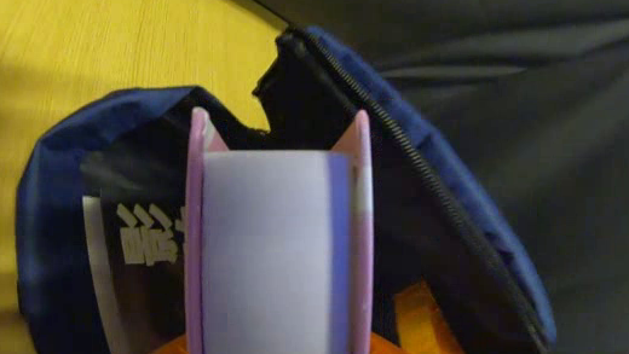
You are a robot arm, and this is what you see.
What distance is the surface at <550, 67> from the camera at? -> Approximately 633 millimetres.
State how much farther from the camera the surface at <438, 97> is than the surface at <195, 285>. -> 685 millimetres, approximately.
From where this photo was taken, how far away is the surface at <260, 282>? -> That's 77 millimetres.
i need the depth for the surface at <433, 3> -> Somewhere near 488 millimetres.
